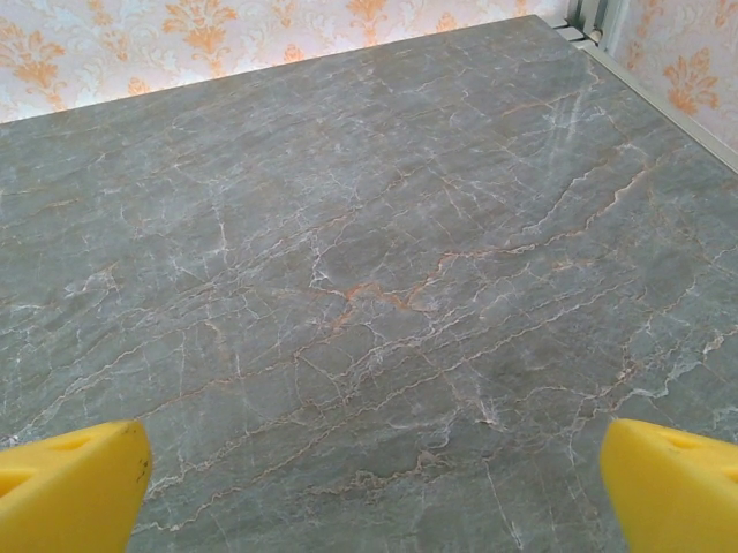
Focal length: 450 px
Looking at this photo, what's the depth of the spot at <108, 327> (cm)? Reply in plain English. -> Looking through the camera, the spot at <108, 327> is about 21.6 centimetres away.
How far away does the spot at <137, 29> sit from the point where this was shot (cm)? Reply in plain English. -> The spot at <137, 29> is at a depth of 36.8 centimetres.
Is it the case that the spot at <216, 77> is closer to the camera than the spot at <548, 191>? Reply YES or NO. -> NO
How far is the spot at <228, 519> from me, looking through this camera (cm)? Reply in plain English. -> As far as I can tell, the spot at <228, 519> is 15.5 centimetres from the camera.
